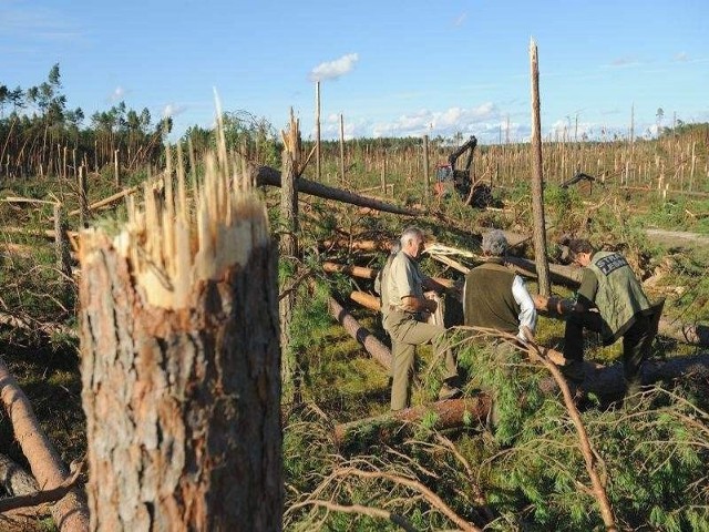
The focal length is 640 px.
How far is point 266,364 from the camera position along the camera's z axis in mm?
1640

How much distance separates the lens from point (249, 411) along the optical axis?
1.60 metres

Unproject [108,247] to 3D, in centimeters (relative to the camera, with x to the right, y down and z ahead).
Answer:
(-57, -4, 149)

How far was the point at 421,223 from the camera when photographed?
32.9 feet

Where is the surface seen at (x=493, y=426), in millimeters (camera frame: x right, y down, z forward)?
(1052, 1211, 4859)

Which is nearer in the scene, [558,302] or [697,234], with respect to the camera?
[558,302]

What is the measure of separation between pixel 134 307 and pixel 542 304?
5.81 metres

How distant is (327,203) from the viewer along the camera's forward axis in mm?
9695

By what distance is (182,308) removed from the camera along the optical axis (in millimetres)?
1465

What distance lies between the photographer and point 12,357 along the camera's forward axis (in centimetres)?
721

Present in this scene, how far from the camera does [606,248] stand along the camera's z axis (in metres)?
9.77

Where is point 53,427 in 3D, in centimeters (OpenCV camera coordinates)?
(-267, 143, 571)

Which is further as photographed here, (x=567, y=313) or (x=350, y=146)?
(x=350, y=146)

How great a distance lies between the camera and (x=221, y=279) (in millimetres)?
1493

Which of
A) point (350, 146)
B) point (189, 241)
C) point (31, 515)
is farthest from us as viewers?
point (350, 146)

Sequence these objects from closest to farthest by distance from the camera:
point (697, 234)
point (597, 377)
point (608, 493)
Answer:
point (608, 493), point (597, 377), point (697, 234)

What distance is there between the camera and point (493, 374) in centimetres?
397

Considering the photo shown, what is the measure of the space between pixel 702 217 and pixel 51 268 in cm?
1371

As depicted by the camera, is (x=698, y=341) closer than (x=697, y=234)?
Yes

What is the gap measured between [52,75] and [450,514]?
125ft

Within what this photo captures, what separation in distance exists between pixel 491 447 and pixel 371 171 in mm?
20520

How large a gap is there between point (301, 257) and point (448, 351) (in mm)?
2913

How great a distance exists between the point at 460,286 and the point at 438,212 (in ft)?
14.7
